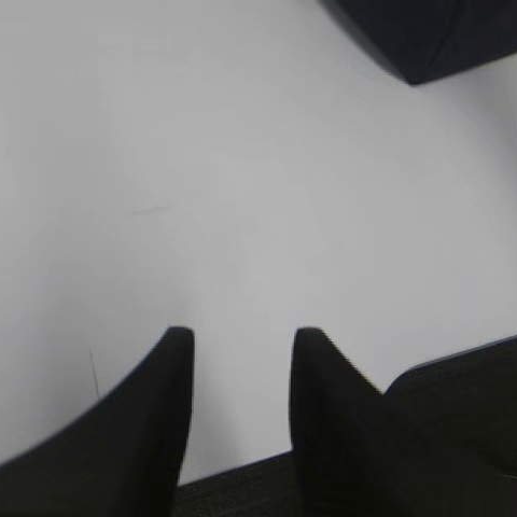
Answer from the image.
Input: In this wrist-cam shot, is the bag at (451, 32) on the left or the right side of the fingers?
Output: Relative to the gripper, the bag at (451, 32) is on the right.
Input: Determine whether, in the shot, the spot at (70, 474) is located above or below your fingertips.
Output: The spot at (70, 474) appears below the fingertips in the shot.
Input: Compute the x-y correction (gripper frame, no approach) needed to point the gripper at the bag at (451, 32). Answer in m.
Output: The alignment correction needed for the bag at (451, 32) in the gripper's own frame is 0.157 m right and 0.074 m up.
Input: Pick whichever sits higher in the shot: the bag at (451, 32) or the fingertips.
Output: The bag at (451, 32) is higher in the shot.
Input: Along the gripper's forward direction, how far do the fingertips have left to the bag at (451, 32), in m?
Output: Projected onto the approach axis, the distance from the fingertips to the bag at (451, 32) comes to 0.329 m.
